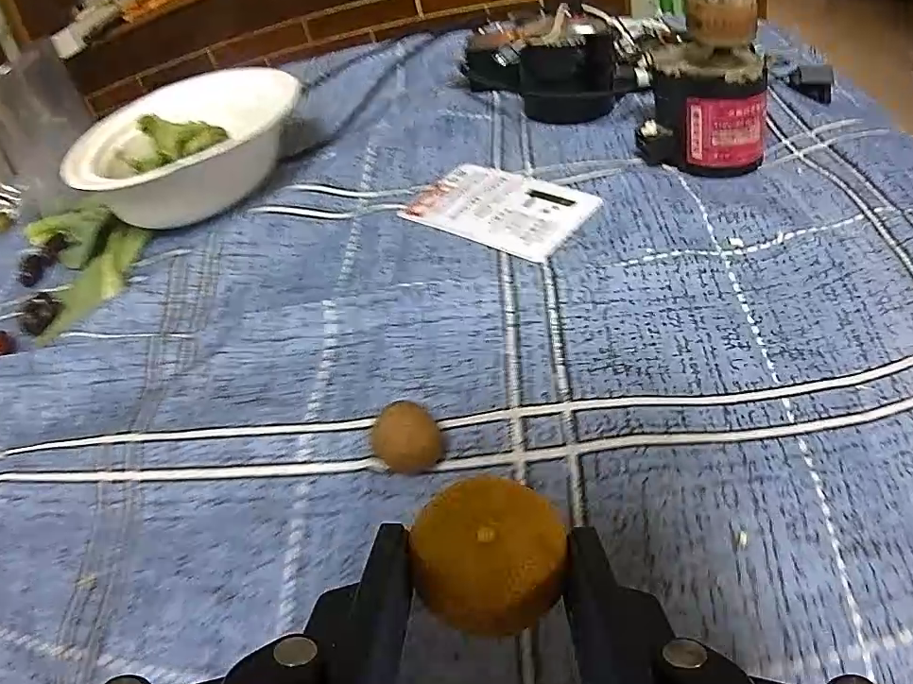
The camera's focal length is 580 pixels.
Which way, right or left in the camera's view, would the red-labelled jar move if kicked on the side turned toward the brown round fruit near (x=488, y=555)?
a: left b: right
b
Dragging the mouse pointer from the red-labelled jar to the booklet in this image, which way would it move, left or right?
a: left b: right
a
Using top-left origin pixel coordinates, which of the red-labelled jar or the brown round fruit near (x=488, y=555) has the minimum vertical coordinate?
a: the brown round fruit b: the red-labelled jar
b
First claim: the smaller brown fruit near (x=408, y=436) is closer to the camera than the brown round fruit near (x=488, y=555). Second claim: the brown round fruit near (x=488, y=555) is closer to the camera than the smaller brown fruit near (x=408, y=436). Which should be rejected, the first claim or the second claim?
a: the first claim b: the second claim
a
